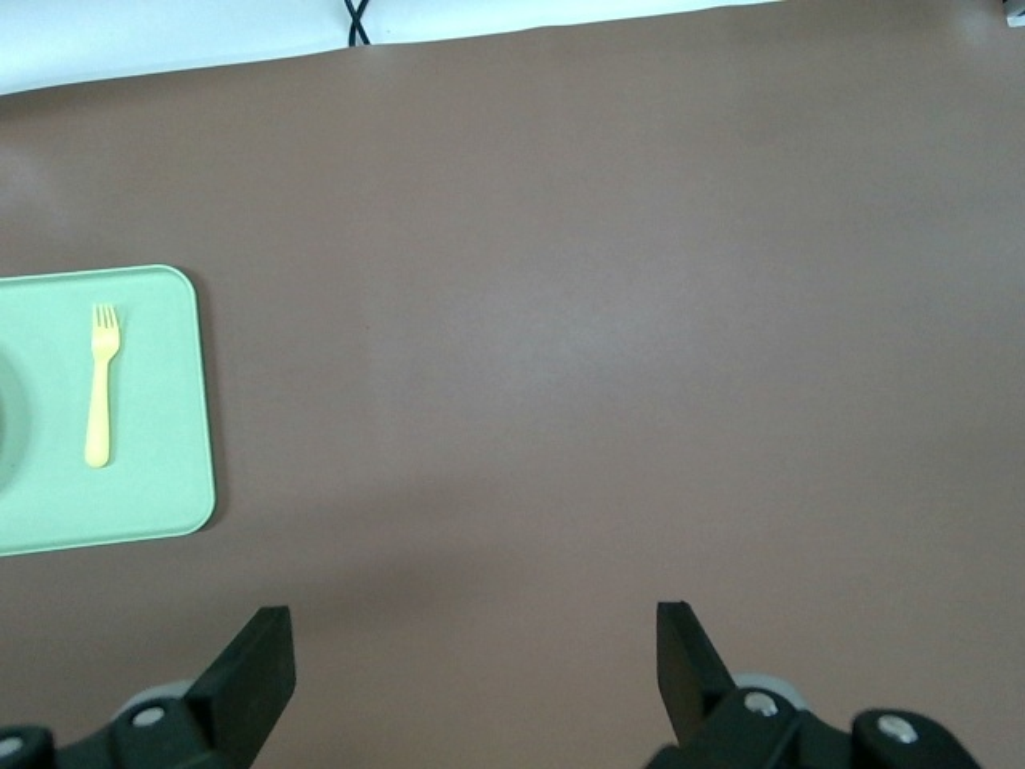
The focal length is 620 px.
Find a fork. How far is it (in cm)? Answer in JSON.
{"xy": [103, 385], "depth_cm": 60.0}
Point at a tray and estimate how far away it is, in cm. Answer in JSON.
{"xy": [159, 483], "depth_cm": 60.2}
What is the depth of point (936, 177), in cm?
66.3
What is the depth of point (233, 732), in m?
0.117
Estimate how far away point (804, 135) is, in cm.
65.6
